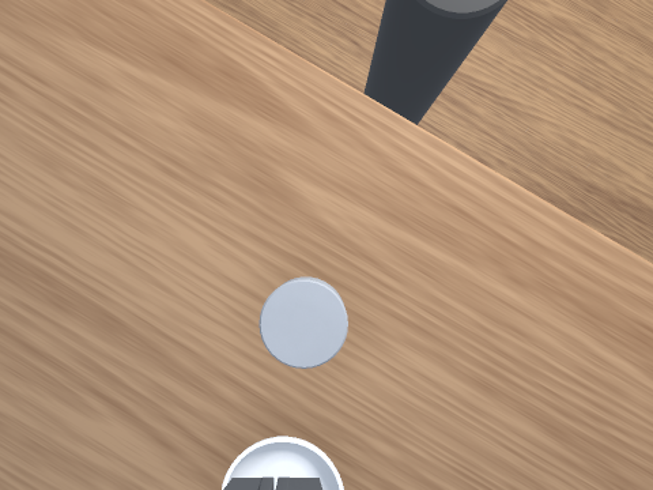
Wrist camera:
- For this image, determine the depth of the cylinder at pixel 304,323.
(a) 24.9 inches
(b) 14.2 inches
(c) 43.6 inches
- b
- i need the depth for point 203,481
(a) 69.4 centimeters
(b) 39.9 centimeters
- b
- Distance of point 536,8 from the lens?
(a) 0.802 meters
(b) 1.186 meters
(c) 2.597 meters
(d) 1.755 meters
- b
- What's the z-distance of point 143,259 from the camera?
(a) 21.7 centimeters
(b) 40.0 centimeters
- b
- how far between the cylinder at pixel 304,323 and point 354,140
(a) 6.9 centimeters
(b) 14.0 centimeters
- b
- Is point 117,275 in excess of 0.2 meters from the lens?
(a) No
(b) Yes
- b
